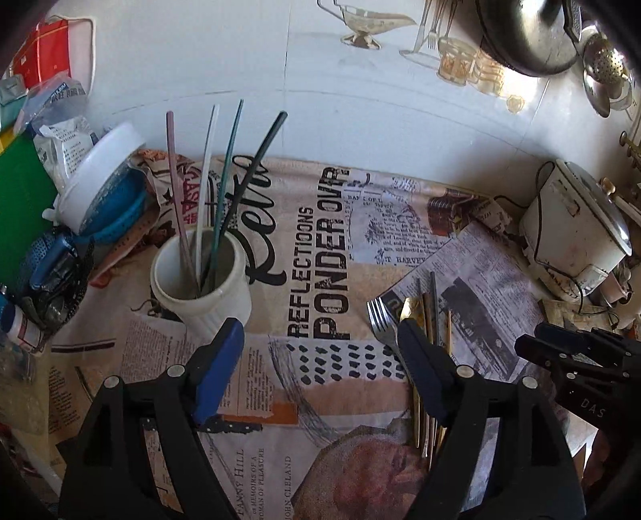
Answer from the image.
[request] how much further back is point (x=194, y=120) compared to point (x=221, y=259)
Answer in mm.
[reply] Roughly 92 millimetres
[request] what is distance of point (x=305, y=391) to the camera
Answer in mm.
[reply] Roughly 226 millimetres
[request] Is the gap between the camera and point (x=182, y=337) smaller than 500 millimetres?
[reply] Yes
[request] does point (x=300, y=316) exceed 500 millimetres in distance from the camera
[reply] No
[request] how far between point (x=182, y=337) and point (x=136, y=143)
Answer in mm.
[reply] Roughly 273 millimetres
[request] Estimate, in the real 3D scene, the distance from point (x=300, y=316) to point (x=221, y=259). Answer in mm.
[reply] Roughly 112 millimetres
